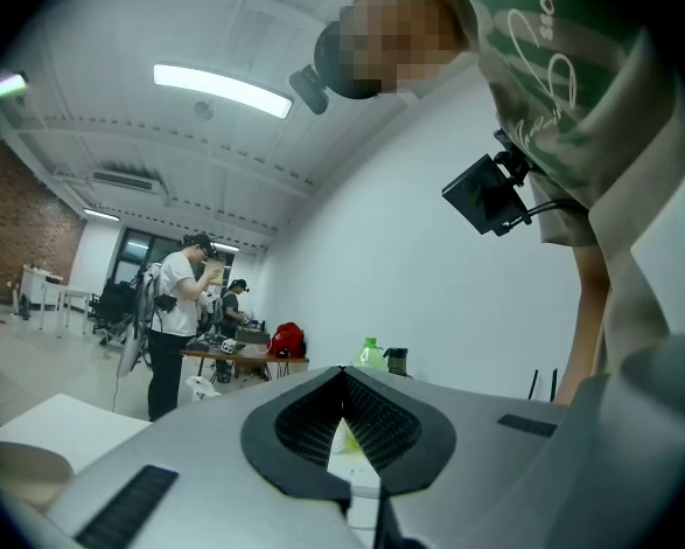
<question>Report the depth value at the surface at x=320, y=293. Tell me briefly.</question>
<answer>Somewhere near 151 cm.</answer>
<question>Tell me: the surface at x=266, y=210 or the surface at x=321, y=179, which is nearer the camera? Tell me briefly.</question>
<answer>The surface at x=321, y=179 is nearer.</answer>
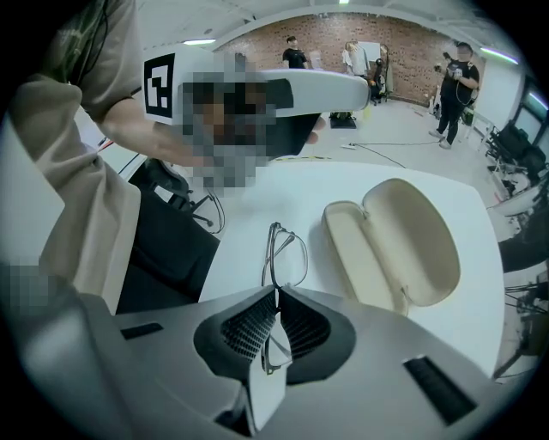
<question>Report the depth value at the surface at x=367, y=210. Tell me briefly.</question>
<answer>Somewhere near 17 cm.</answer>
<question>Tell me: the surface at x=353, y=253 or the surface at x=335, y=150, which is nearer the camera? Tell me briefly.</question>
<answer>The surface at x=353, y=253 is nearer.</answer>
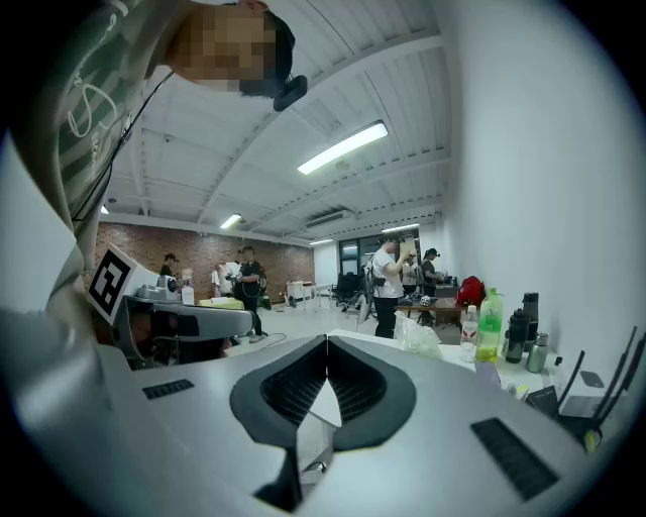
<question>Report the depth value at the surface at x=373, y=320. Tell me briefly.</question>
<answer>Somewhere near 327 cm.</answer>
<question>Tell me: the surface at x=191, y=263 or the surface at x=218, y=246, which is nearer the camera? Tell me briefly.</question>
<answer>The surface at x=191, y=263 is nearer.</answer>
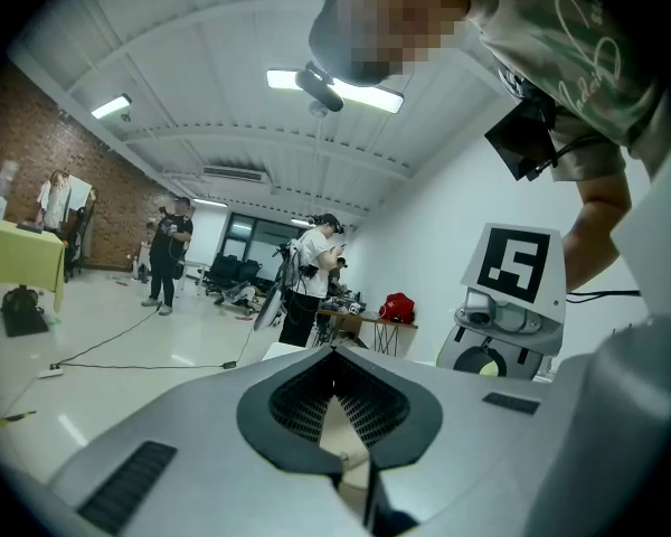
<question>Report the depth value at the surface at x=313, y=243. Tell me briefly.</question>
<answer>Somewhere near 137 cm.</answer>
<question>Tell me: the surface at x=323, y=196 or the surface at x=443, y=134, which is nearer the camera? Tell me briefly.</question>
<answer>The surface at x=443, y=134 is nearer.</answer>
